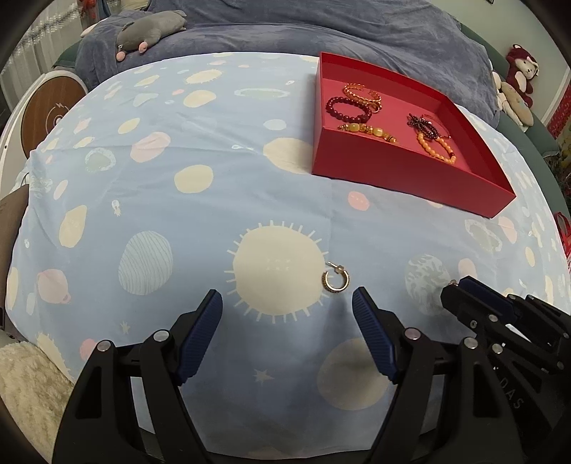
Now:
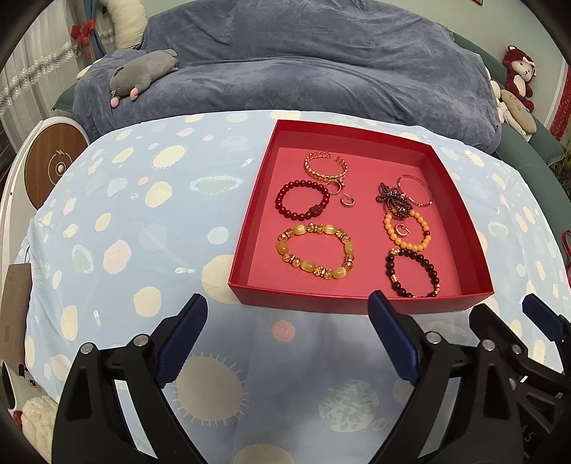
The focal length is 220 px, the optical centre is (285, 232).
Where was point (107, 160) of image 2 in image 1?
[128, 85]
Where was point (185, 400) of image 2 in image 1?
[249, 287]
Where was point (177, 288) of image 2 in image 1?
[235, 162]
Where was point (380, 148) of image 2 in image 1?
[405, 90]
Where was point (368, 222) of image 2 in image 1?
[406, 136]
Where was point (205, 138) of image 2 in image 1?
[240, 66]
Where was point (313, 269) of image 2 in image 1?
hidden
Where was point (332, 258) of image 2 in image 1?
hidden
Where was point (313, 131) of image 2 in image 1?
[350, 66]
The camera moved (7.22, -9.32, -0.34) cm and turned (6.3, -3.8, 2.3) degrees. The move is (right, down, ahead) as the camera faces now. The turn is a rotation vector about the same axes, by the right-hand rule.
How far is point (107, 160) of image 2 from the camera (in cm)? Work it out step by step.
In image 1: (128, 85)
Lens distortion: too large to triangulate
Depth by eye: about 33.2 cm
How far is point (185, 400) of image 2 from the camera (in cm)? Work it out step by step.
In image 1: (249, 287)
Lens distortion: too large to triangulate
Depth by eye: about 13.1 cm
